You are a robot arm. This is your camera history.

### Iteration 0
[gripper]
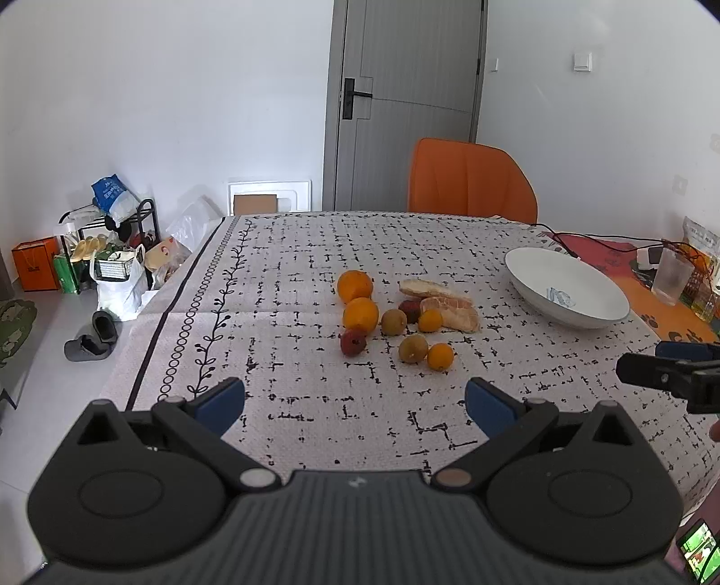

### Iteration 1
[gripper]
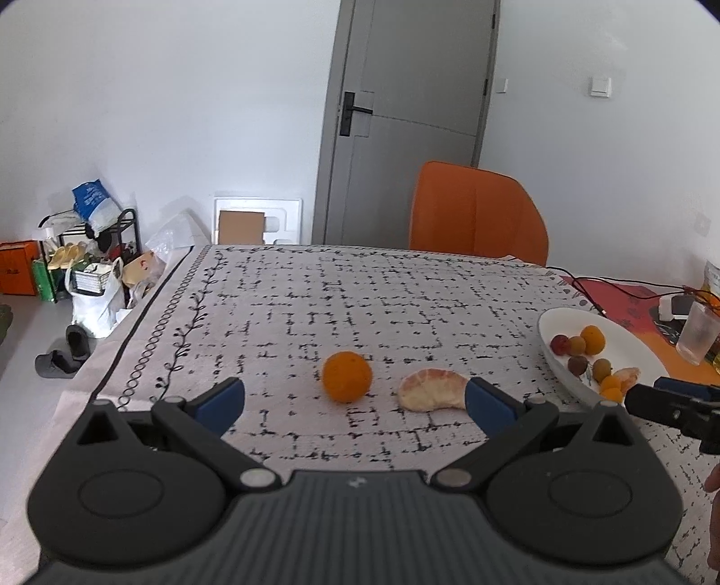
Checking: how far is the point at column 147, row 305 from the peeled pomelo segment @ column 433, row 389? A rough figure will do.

13 in

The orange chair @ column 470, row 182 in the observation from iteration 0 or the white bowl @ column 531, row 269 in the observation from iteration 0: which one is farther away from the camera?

The orange chair

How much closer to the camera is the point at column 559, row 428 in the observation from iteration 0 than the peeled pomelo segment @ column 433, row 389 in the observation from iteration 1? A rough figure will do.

8 in

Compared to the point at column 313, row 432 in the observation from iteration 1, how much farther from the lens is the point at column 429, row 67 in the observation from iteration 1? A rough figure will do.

47 in

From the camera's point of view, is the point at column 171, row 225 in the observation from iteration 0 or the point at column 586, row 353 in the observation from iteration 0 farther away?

The point at column 171, row 225 in the observation from iteration 0

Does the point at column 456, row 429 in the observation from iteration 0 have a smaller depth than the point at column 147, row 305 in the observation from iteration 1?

Yes

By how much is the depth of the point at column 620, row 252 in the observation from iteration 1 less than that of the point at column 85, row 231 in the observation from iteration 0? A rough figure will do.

26 in

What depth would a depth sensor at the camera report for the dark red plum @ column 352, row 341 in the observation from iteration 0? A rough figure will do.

12 in

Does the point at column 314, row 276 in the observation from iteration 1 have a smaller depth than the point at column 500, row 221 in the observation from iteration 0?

Yes

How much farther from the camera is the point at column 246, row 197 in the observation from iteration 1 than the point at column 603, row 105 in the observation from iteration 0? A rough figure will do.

31 in

